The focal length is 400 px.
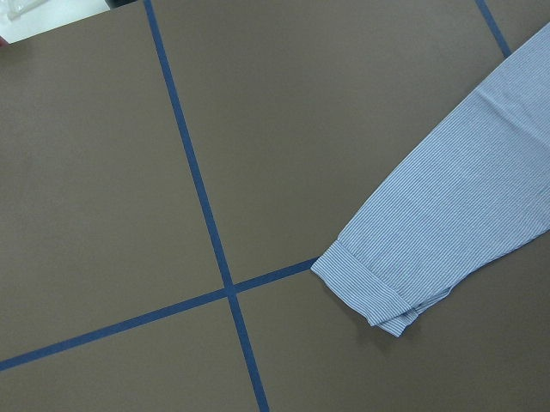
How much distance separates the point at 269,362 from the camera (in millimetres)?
425

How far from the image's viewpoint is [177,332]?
0.437m

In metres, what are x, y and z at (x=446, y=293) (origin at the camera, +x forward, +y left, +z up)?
(0.430, -0.184, -0.091)

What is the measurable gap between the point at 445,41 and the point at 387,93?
101 millimetres

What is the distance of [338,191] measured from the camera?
0.459 m

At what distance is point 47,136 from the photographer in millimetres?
496

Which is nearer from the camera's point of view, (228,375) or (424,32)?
(228,375)

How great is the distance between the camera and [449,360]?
415mm

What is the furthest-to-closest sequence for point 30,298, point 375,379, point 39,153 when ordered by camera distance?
point 39,153
point 30,298
point 375,379

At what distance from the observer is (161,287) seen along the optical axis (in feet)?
1.472

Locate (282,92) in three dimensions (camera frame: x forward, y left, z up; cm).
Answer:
(48.9, -0.8, 14.2)

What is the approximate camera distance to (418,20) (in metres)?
0.498

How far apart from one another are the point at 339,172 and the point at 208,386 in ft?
0.904

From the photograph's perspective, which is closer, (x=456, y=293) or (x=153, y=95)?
(x=456, y=293)

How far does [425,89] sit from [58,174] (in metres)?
0.456

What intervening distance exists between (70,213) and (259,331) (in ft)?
0.862

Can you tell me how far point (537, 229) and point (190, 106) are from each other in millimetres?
422

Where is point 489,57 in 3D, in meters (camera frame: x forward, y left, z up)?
(0.482, -0.259, 0.183)

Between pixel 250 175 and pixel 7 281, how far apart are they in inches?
12.11

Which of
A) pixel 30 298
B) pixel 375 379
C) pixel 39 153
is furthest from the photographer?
pixel 39 153

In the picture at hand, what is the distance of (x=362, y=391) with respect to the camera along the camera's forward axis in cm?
41.4

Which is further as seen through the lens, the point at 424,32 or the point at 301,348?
the point at 424,32

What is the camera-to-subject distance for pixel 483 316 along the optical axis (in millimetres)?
422
